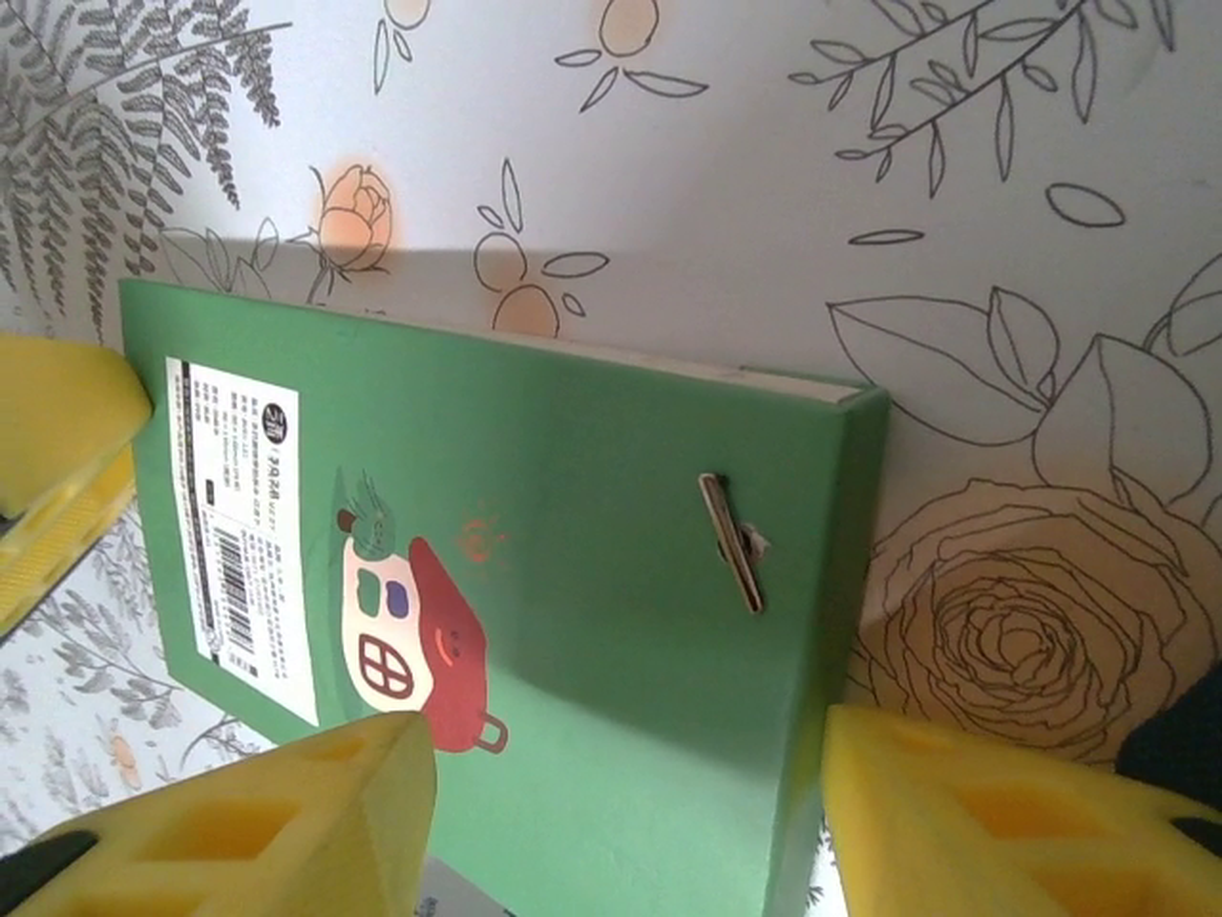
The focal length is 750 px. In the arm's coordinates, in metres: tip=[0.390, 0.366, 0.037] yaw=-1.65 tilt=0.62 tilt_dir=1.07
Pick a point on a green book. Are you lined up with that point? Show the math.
Green book: pixel (472, 530)
Spot straight below the gripper: (638, 731)
Gap right in the picture ≈ -0.026 m
Gap up in the picture ≈ 0.023 m
Picture right, in the arm's axes = (cos(yaw), sin(yaw)) = (cos(-1.65), sin(-1.65)) = (-0.079, -0.997)
Picture up, in the arm's axes = (-sin(yaw), cos(yaw)) = (0.997, -0.079)
Move = gap right × picture right + gap up × picture up = -0.026 × (-0.079, -0.997) + 0.023 × (0.997, -0.079) = (0.025, 0.024) m
Target = tip + move = (0.390, 0.366) + (0.025, 0.024) = (0.415, 0.390) m
Distance to move = √(0.025² + 0.024²) = 0.035 m
Lined up (within 0.02 m)? 0.035 ≥ 0.02, so no
